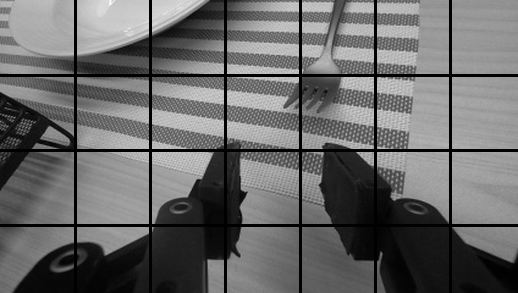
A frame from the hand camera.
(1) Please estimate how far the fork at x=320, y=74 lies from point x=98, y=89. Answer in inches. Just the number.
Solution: 6.5
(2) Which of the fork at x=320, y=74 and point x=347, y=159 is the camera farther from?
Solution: fork at x=320, y=74
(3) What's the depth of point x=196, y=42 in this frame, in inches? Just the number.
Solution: 8.0
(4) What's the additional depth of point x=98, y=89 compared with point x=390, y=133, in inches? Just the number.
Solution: 2.6
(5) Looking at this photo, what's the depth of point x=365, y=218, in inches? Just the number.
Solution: 2.7
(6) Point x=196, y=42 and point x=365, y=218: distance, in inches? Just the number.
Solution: 7.3
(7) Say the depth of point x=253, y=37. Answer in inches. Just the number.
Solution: 7.6
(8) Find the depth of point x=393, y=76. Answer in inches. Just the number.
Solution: 6.0
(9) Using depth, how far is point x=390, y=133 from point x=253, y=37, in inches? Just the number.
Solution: 4.6
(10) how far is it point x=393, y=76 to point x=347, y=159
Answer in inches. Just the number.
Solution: 3.8
